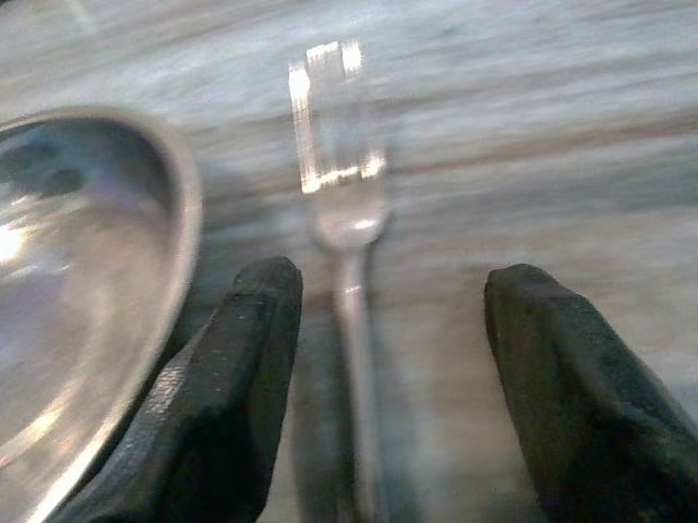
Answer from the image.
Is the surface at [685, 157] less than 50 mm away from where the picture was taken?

Nope

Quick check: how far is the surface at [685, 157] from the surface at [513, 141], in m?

0.039 m

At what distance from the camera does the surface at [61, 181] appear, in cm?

14.2 cm

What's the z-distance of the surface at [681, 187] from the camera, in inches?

4.0 in

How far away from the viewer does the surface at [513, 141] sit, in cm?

12.1 cm

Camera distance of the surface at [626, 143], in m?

0.112 m

